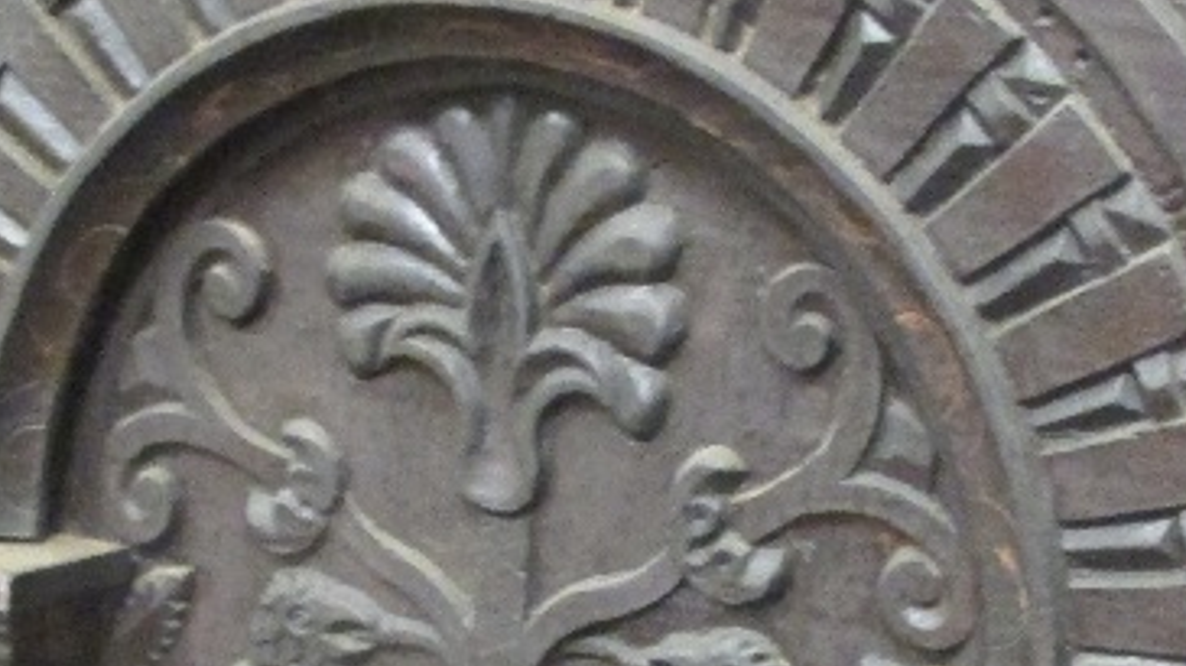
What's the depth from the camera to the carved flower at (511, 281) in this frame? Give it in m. ~1.017 meters
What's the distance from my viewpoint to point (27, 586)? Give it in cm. ~106.1 centimeters
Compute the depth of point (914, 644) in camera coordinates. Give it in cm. ~98.3 centimeters
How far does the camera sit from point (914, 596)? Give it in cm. ~98.0 centimeters
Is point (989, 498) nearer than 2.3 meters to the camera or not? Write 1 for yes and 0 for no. 1
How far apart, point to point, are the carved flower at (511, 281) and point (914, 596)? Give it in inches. ~5.3 inches
